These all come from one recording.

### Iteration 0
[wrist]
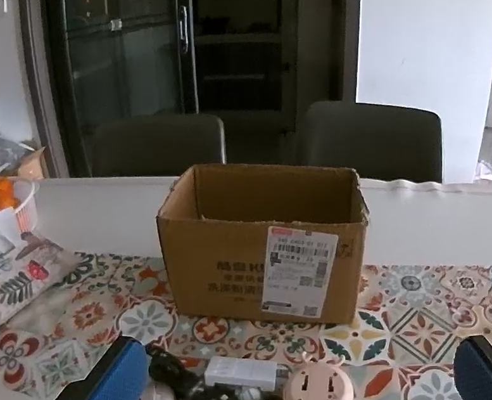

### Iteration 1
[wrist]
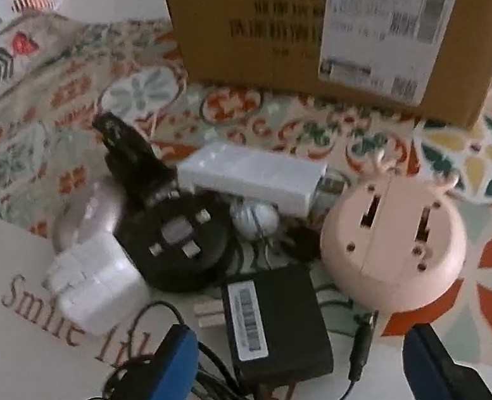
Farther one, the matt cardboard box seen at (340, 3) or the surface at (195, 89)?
surface at (195, 89)

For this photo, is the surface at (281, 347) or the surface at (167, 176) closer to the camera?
surface at (281, 347)

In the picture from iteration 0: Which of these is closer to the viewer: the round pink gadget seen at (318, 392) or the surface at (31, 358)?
round pink gadget seen at (318, 392)

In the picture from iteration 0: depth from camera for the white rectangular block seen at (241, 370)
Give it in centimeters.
39.7

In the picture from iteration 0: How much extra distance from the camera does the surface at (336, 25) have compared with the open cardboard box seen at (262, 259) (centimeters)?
113.8

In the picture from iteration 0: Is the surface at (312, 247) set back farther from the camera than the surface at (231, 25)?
Nope.

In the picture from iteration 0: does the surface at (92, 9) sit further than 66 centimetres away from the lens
Yep.

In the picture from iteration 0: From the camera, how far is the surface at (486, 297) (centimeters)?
48.1

